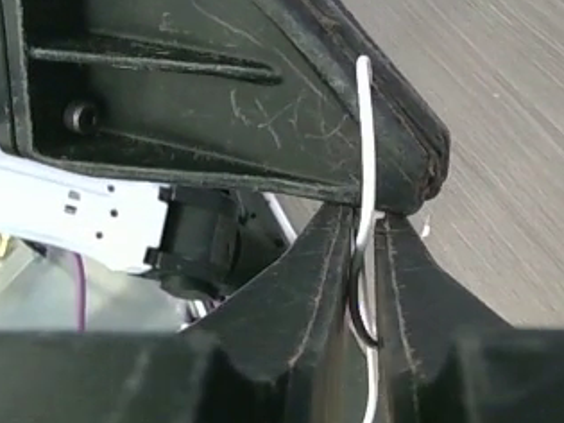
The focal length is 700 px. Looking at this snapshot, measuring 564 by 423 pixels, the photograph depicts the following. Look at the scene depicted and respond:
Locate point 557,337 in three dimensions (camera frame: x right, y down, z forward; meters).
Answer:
(0.014, 0.006, 0.034)

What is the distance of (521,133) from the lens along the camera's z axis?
0.534 metres

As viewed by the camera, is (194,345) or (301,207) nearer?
(194,345)

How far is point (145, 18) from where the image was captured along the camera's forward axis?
5.54 inches

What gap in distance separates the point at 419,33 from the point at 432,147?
0.526 meters

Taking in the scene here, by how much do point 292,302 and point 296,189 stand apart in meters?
0.051

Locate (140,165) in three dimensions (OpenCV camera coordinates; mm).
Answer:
(-28, -10, 147)

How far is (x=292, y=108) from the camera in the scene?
0.135 m

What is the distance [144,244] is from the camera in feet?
1.727

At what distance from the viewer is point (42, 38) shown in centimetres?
13.9

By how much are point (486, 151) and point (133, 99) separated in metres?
0.447

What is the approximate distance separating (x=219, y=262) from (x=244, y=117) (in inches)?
16.47

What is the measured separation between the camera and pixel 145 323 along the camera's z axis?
0.740 meters

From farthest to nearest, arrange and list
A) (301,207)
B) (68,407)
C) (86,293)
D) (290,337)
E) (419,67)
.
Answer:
(86,293)
(301,207)
(419,67)
(290,337)
(68,407)

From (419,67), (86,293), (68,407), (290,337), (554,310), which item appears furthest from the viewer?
(86,293)

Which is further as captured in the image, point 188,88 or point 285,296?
point 188,88

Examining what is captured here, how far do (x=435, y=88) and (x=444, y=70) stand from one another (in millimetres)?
18

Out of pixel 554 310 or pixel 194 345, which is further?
pixel 554 310

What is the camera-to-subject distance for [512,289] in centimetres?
50.6

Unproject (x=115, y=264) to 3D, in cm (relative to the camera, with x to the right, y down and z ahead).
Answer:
(-11.7, 3.6, 52.8)

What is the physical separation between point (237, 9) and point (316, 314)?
0.219 ft

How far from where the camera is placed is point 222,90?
0.140 m

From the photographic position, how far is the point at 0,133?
14.9cm
